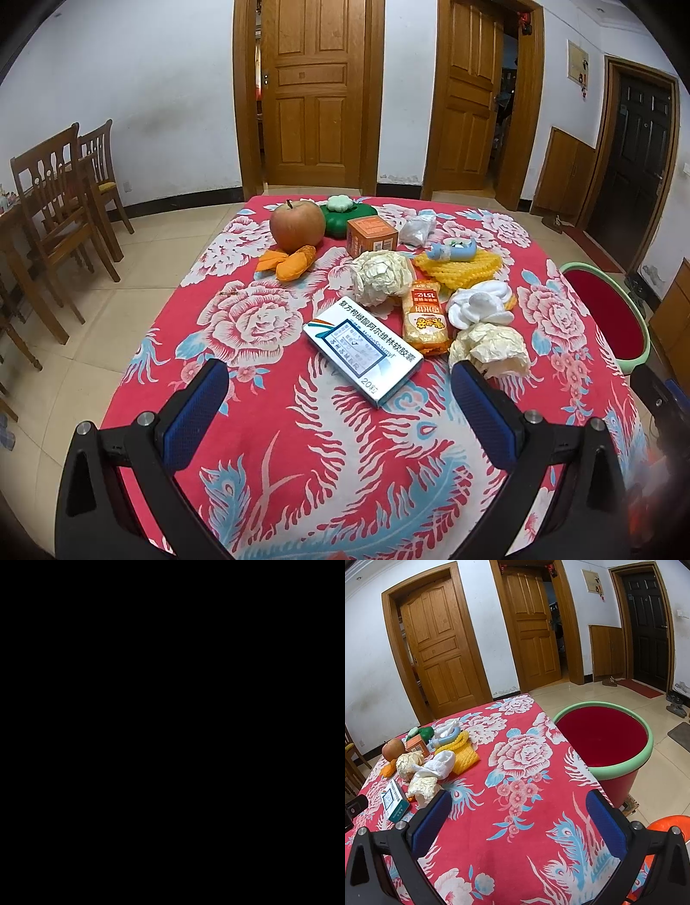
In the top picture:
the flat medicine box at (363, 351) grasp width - 5.1 centimetres
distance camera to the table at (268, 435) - 16.0 centimetres
